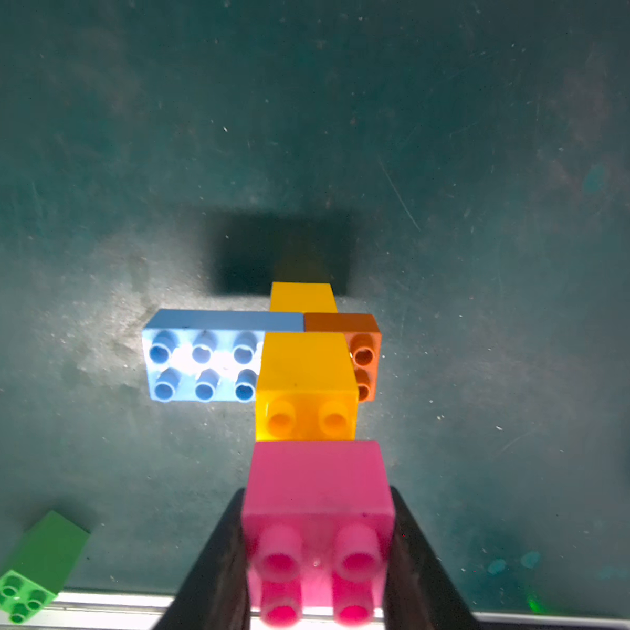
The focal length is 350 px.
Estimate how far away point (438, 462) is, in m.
0.25
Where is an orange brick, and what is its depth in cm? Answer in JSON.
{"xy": [362, 349], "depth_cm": 14.3}
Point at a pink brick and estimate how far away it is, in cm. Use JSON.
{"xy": [316, 480], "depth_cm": 7.8}
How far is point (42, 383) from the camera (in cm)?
20.8
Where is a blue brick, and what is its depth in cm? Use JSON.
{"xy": [204, 354], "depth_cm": 14.1}
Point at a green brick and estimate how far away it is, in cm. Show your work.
Location: (40, 556)
Opposite edges: (11, 551), (63, 587)
Span in pixels = sqrt((63 - 11)^2 + (587 - 551)^2) = 63 px
True span: about 4.0 cm
Depth = focal length * true span / span in pixels = 350 * 4.0 / 63 = 22.2 cm
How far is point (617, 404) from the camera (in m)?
0.24
